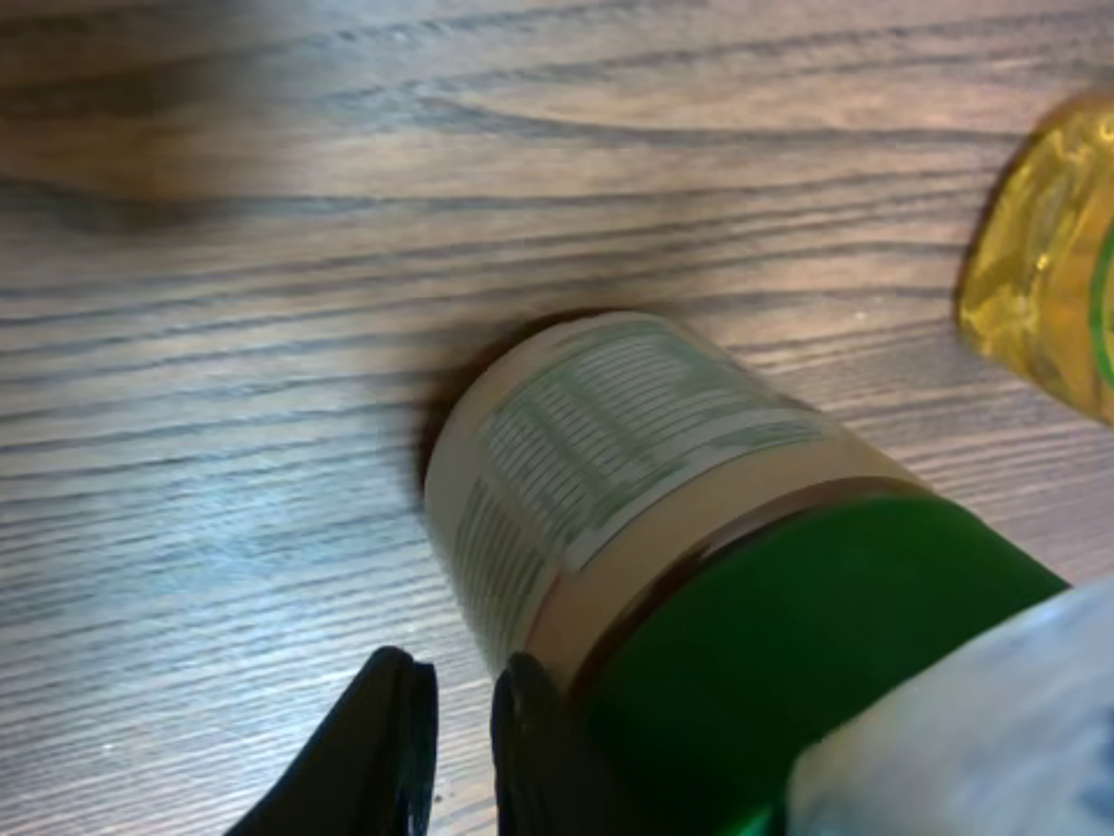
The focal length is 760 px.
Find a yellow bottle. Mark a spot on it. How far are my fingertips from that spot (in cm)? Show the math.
Where the fingertips would meet: pixel (445, 686), depth ≈ 9.5 cm
Yellow bottle: pixel (1078, 286), depth ≈ 14.0 cm
Forward = object depth − fingertip depth = 14.0 − 9.5 = 4.5 cm
Right of the fingertips ≈ 11.9 cm
Down from the fingertips ≈ -5.9 cm
Distance = √(forward² + right² + down²) = √(4.5² + 11.9² + (-5.9)²) = 14.0 cm
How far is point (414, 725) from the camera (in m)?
0.082
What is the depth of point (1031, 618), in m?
0.077
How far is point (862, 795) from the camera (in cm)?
7.1
